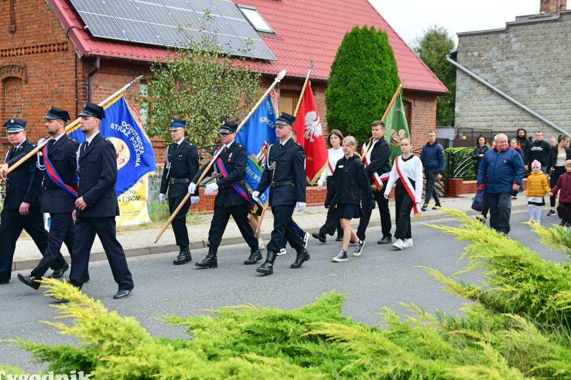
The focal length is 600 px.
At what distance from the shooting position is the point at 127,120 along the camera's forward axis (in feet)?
30.8

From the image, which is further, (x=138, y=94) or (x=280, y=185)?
(x=138, y=94)

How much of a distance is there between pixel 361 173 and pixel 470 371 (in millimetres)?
7615

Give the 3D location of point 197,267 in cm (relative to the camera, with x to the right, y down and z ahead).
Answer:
(-125, 110, 858)

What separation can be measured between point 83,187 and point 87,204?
0.86ft

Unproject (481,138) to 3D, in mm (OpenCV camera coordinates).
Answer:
(5724, -1511, 17660)

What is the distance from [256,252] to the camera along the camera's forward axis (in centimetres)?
899

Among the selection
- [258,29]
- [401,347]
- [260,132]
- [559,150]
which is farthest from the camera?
[258,29]

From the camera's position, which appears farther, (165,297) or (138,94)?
(138,94)

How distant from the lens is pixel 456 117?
3453 centimetres

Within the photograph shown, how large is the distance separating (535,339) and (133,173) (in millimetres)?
7860

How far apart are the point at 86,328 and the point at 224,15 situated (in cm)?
1832

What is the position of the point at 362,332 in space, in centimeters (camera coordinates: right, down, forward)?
(26, 48, 203)

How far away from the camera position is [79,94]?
16.1m

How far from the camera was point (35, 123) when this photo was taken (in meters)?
17.2

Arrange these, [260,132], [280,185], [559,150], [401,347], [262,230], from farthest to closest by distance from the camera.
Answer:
[559,150]
[262,230]
[260,132]
[280,185]
[401,347]

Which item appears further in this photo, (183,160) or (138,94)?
(138,94)

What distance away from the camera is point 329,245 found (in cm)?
1069

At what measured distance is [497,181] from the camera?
35.2 feet

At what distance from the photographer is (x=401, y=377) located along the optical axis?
203 centimetres

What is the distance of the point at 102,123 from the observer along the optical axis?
9262 mm

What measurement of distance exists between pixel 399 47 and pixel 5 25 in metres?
15.7

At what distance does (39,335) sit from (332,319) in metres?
3.52
